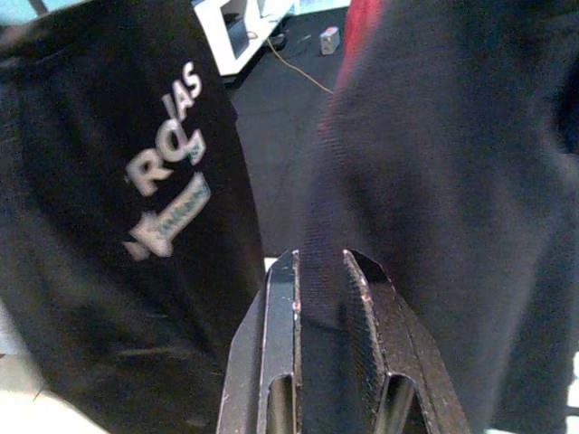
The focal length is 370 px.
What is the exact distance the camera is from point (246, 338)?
0.242 feet

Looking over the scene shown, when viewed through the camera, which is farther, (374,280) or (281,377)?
(374,280)

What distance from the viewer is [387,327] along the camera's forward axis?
7.4 centimetres

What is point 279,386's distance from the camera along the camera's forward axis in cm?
6.6

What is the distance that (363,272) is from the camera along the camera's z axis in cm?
9.0

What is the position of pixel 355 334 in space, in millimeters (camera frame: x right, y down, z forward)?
(15, 28, 84)

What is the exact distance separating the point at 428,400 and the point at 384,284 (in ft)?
0.09

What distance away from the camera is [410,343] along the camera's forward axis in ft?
0.24

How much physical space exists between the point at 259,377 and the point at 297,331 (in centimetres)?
1.3

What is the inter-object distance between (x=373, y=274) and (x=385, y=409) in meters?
0.03

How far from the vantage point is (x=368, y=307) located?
3.13 inches

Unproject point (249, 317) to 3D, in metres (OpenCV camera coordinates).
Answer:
(-0.009, 0.023, 0.079)

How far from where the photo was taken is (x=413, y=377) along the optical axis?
0.217 ft

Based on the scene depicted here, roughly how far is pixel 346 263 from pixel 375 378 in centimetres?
3.4

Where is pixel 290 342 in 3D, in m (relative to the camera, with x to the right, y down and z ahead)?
(0.000, 0.026, 0.073)

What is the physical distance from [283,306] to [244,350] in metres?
0.01

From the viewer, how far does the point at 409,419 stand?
6.7cm

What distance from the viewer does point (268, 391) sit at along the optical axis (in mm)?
63
